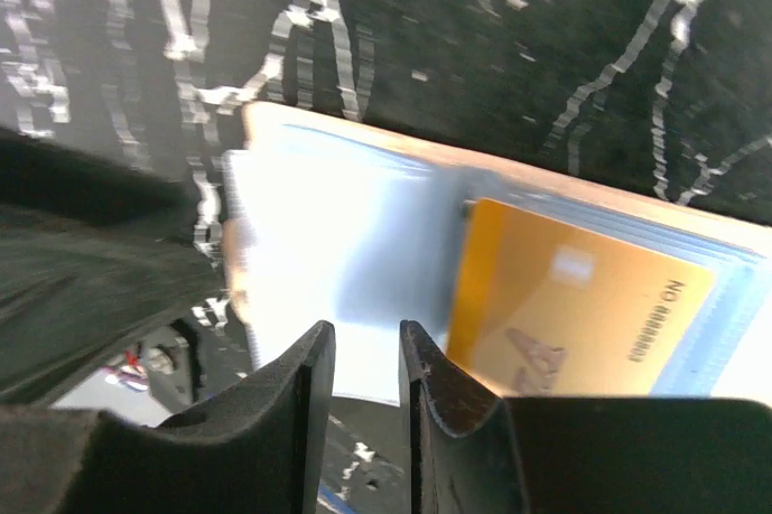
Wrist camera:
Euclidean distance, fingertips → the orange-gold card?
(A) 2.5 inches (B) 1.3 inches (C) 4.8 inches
A
